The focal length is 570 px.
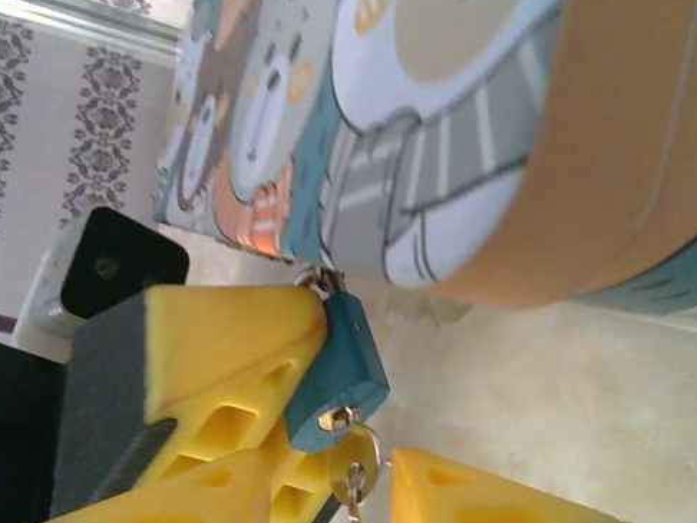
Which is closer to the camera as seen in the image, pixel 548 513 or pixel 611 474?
pixel 548 513

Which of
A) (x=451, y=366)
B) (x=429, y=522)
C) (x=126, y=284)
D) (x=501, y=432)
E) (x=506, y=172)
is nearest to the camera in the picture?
(x=506, y=172)

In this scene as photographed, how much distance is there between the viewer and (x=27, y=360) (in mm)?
148

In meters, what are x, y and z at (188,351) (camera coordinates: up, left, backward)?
(-0.017, 0.031, -0.108)

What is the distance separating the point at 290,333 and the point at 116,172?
0.671m

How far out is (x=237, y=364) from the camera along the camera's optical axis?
0.106 metres

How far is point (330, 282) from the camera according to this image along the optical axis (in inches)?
4.79

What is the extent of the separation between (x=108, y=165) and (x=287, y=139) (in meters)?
0.693

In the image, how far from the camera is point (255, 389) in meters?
0.108

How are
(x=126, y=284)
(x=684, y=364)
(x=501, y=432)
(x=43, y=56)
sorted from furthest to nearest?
(x=43, y=56) > (x=126, y=284) > (x=501, y=432) > (x=684, y=364)

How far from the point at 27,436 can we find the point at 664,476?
14.1 centimetres

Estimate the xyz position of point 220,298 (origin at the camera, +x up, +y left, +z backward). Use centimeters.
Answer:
(-0.8, 2.7, -11.8)

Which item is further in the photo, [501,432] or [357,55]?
[501,432]

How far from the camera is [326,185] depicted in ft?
0.235

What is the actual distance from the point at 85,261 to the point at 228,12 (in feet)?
0.304

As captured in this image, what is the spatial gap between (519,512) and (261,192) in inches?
2.33

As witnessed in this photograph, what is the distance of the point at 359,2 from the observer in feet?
0.240

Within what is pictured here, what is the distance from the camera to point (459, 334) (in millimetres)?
162

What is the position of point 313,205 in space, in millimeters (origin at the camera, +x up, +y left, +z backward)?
(7, 5, -74)

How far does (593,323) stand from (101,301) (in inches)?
5.62

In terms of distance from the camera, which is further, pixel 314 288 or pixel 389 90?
pixel 314 288

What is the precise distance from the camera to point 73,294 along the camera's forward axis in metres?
0.171

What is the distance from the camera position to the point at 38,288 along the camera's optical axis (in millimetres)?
183
